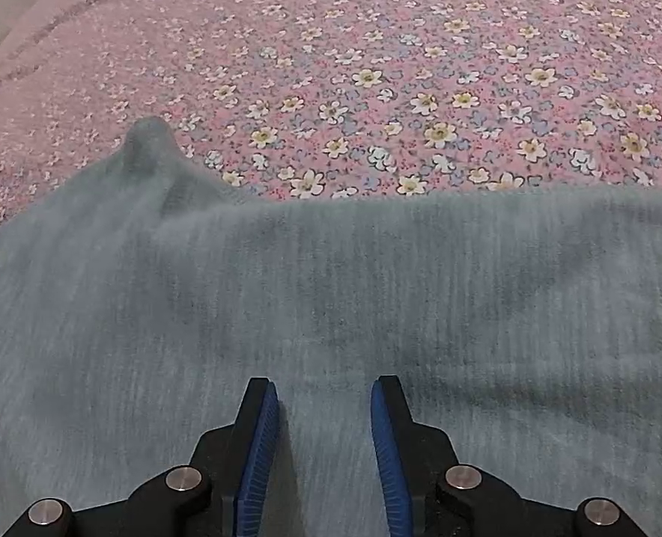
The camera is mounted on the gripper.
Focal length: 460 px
please estimate depth for the pink floral bedspread at (x=476, y=31)
Roughly is fine. Don't use digits.
=> one hundred ninety-five millimetres
How far does the camera sit from the pants at (x=476, y=308)? Roughly is fine. Don't use digits.
=> one hundred twenty-three millimetres
Between point (x=642, y=123) and point (x=107, y=93), which is at greater depth?
=> point (x=107, y=93)
Find which of point (x=60, y=299) and point (x=10, y=247) lies farther from the camera.
=> point (x=10, y=247)
What's the range from the camera to point (x=84, y=143)? Roughly is fine. Don't use digits.
=> two hundred thirty-eight millimetres
How far from point (x=620, y=347) is the pink floral bedspread at (x=476, y=31)? Roughly is fine. Don't use digits.
=> one hundred sixty-four millimetres
Where along the depth axis is point (x=620, y=347), counting from the camera? Roughly is fine. Don't use digits.
=> one hundred four millimetres
How far from the camera would you say point (x=193, y=503) is? Roughly is fine. Don't use digits.
=> seventy-two millimetres
